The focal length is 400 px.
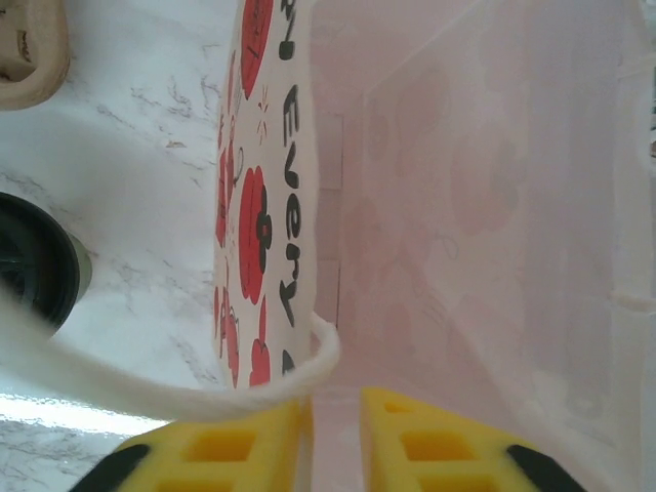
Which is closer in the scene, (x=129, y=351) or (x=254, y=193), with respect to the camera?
(x=254, y=193)

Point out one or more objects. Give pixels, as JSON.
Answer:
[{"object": "white handle cord", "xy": [155, 384]}]

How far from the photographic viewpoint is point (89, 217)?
1.011 feet

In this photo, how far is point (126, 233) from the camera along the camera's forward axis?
31.6 cm

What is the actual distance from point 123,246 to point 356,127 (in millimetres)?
227

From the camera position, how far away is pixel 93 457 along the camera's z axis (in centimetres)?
30.8

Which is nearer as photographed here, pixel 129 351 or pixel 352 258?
pixel 129 351

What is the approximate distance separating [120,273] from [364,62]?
28.6 centimetres

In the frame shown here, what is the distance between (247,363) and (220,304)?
0.431 ft

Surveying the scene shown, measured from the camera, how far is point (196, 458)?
0.222 ft

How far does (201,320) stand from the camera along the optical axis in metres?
0.333

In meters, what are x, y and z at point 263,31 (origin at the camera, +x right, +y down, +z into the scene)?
(-0.022, -0.076, 0.139)

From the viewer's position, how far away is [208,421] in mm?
72

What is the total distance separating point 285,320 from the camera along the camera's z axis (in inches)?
4.25

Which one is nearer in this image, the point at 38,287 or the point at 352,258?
the point at 38,287

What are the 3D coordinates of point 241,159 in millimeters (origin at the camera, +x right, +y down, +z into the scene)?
(-39, -40, 180)

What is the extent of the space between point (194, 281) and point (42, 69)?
0.575 feet

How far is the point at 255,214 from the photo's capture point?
14.4 cm
